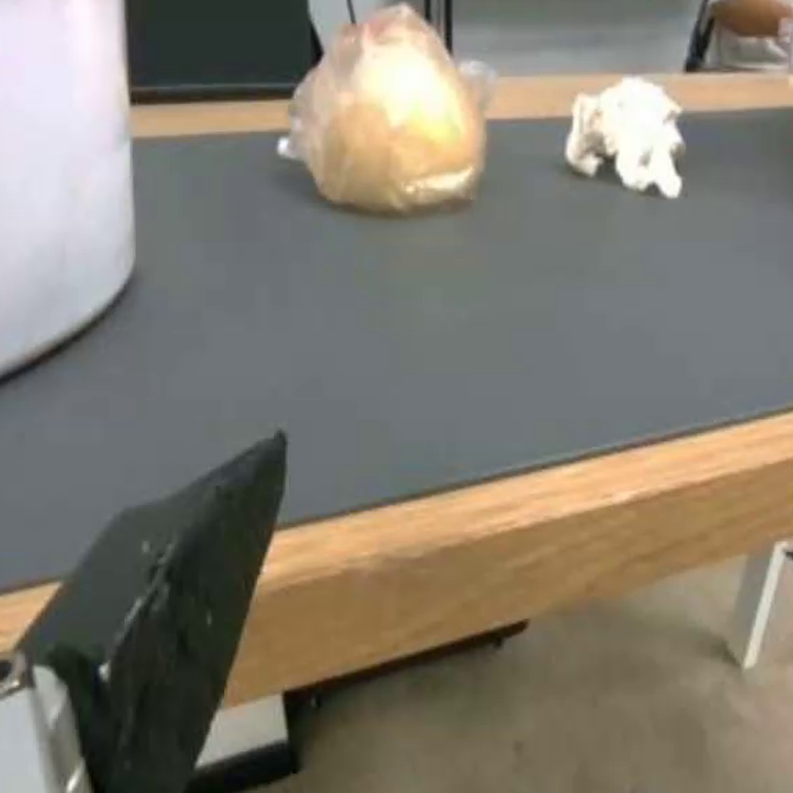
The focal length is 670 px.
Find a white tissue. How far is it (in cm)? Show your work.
Pixel: (626, 126)
Edges: (573, 122), (683, 143)
Size in the image = √((683 − 573)² + (143 − 122)²) = 112 px
Real size ≈ 6.2 cm
Distance from the camera = focal length × real size ÷ size in the image = 670 × 6.2 ÷ 112 = 37.1 cm
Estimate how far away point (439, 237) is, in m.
0.30
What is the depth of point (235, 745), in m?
1.03
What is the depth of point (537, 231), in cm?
30.7
